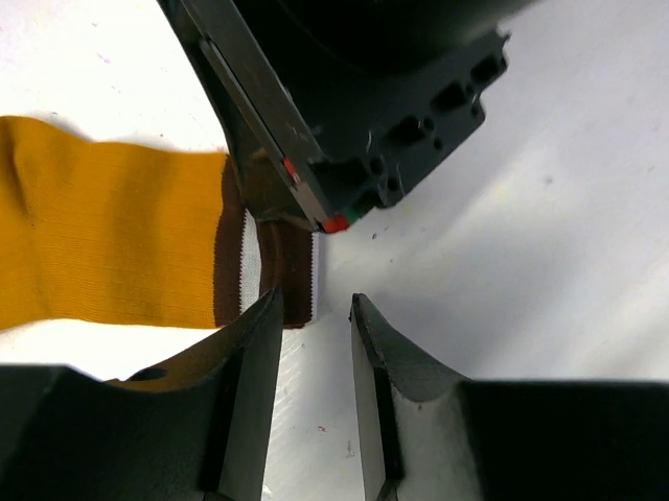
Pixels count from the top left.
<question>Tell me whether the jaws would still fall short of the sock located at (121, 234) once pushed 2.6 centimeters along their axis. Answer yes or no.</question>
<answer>yes</answer>
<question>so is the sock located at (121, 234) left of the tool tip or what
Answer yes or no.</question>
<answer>yes</answer>
